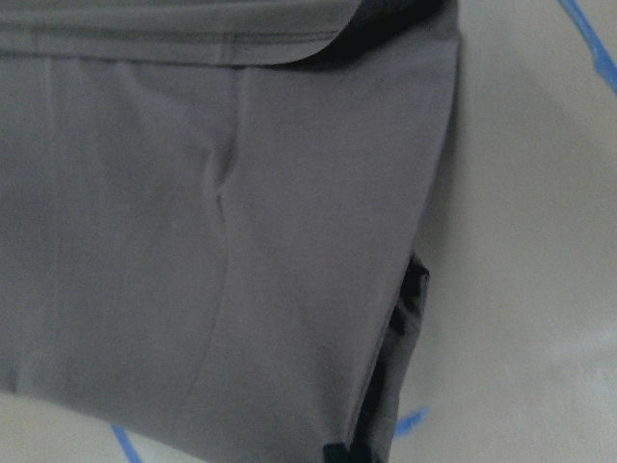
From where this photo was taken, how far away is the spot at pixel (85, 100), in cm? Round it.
32
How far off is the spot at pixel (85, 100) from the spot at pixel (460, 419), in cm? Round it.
33
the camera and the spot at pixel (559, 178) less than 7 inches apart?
no
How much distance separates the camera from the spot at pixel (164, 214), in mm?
309
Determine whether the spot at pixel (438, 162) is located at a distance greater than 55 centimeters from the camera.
no
